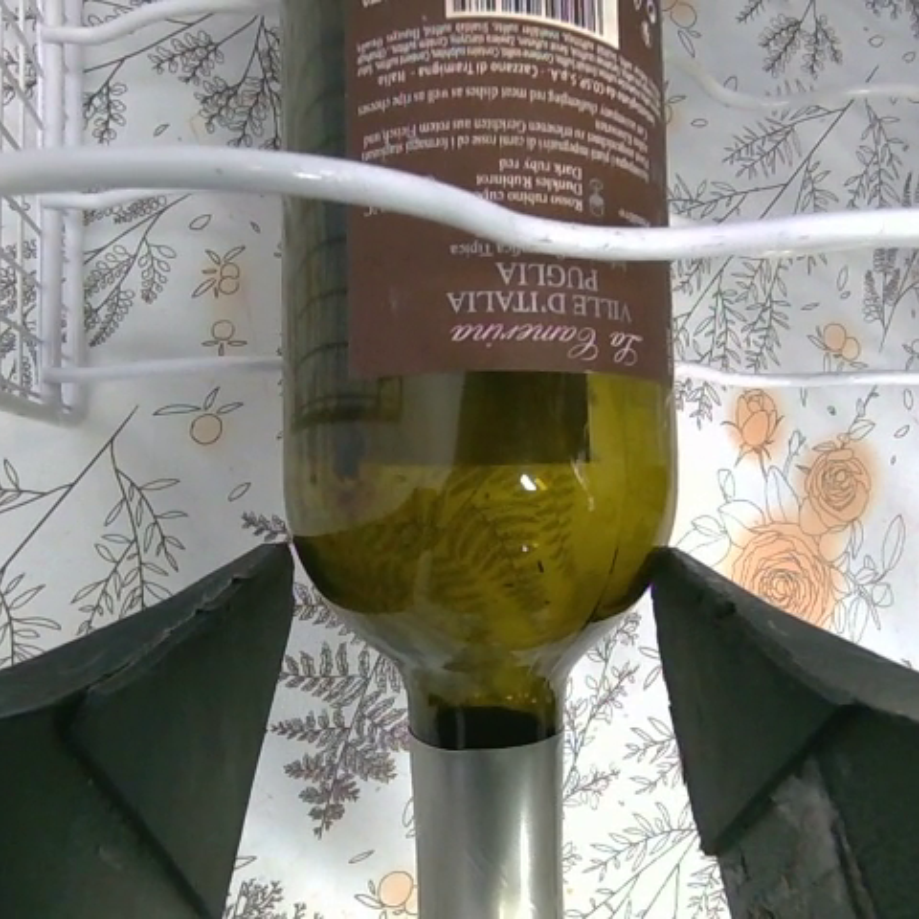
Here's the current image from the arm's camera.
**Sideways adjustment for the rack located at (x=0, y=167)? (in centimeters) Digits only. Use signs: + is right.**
-4.4

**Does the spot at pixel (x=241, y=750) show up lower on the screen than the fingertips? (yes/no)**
yes

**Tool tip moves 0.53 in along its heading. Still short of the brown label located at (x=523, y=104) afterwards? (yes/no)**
yes

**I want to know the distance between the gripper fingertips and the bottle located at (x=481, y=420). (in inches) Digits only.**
1.8

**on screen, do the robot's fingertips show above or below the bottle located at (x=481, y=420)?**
below

